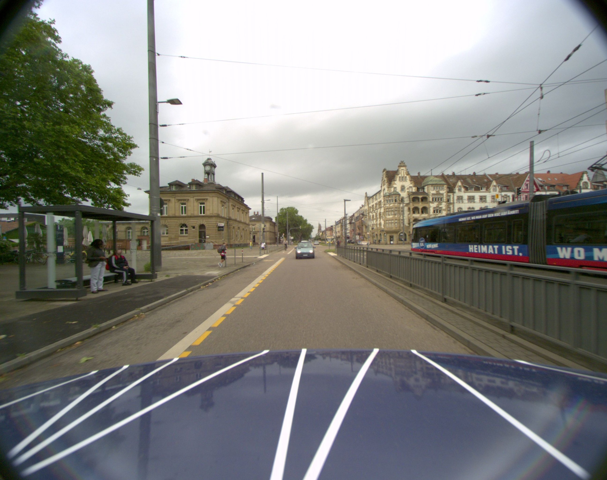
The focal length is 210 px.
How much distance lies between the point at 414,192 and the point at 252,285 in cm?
6890

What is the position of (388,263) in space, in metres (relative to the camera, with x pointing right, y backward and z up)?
(2.84, -7.19, -0.72)

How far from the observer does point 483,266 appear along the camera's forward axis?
13.3 meters

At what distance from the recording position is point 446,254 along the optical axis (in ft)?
54.0

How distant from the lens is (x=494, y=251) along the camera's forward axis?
12.1m

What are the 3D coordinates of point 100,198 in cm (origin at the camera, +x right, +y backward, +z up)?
(-1921, -2003, 416)

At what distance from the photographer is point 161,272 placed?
36.5 ft

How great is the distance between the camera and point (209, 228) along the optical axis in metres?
37.2

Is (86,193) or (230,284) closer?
(230,284)

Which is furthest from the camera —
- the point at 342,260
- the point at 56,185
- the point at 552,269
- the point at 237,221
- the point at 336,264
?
the point at 237,221

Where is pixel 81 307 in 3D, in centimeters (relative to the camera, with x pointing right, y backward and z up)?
(-558, -533, -163)

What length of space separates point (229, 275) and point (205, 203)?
101 feet

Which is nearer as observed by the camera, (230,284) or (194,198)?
(230,284)

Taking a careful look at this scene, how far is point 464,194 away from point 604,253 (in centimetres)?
7028

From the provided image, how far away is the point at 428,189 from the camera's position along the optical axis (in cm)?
6344

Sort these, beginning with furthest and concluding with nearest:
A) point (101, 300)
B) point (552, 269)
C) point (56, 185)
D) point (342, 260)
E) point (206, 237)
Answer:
1. point (206, 237)
2. point (56, 185)
3. point (342, 260)
4. point (552, 269)
5. point (101, 300)

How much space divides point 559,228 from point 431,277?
29.6ft

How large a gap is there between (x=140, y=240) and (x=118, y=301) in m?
39.9

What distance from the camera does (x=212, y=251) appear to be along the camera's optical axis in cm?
3242

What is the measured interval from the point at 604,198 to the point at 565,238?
185 cm

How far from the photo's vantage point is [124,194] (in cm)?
1929

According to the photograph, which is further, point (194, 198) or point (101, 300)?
point (194, 198)

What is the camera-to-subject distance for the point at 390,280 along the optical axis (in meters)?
7.08
